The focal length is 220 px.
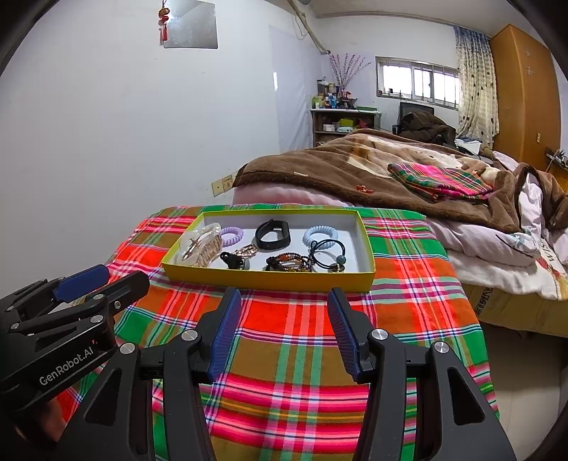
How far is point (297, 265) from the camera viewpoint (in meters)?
0.291

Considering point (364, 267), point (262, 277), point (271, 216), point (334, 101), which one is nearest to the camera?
point (262, 277)

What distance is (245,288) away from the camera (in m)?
0.264

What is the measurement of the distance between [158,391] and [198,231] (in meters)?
0.231

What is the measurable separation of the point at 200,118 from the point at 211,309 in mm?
1186

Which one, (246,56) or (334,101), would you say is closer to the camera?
(246,56)

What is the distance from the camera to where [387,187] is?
0.599 m

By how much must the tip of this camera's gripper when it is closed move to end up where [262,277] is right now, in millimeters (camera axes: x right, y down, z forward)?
(-24, 9, 118)

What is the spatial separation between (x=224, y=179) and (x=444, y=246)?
1274mm

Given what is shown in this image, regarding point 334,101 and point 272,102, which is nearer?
point 272,102

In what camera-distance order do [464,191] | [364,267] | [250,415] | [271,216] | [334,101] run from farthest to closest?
1. [334,101]
2. [464,191]
3. [271,216]
4. [364,267]
5. [250,415]

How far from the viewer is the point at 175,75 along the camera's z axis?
804 mm

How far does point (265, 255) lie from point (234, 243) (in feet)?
0.205

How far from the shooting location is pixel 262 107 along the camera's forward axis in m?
1.468

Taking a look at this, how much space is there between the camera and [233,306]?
0.335 ft

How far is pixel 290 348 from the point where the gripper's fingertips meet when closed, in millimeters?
97

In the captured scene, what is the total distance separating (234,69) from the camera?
111.4cm

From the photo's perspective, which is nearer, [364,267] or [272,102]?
[364,267]

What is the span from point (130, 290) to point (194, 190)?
3.881ft

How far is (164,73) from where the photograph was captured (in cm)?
75.0

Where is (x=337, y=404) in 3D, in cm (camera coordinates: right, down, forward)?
(4.6, 14.1, 14.1)

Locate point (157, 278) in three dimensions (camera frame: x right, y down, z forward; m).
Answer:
(-0.189, 0.061, 0.287)

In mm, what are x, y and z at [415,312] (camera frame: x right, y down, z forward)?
(151, 85, 204)

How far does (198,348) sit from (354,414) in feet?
0.496

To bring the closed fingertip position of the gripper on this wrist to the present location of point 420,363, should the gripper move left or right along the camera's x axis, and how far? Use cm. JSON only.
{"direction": "right", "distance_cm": 5.1}

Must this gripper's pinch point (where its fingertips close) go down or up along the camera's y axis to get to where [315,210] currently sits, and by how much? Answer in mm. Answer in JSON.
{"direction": "up", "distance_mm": 82}

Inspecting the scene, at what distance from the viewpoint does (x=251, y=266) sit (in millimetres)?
298
